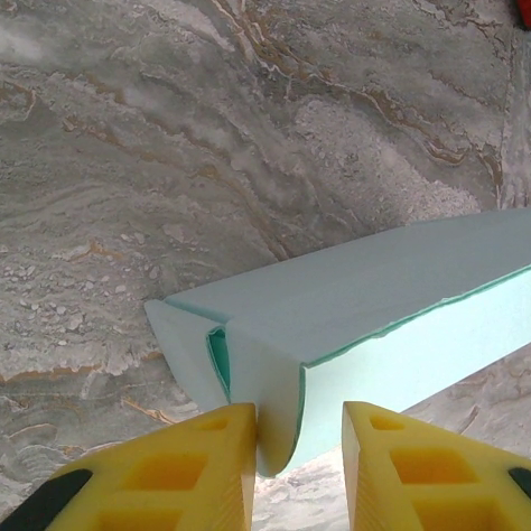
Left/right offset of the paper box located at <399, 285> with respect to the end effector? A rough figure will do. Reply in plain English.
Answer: Just about 27mm right.
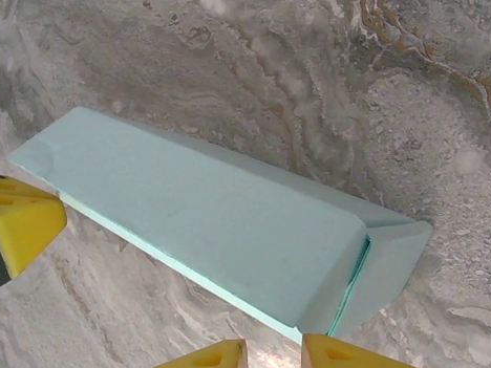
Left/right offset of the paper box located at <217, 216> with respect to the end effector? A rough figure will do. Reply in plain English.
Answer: Just about 18mm left.
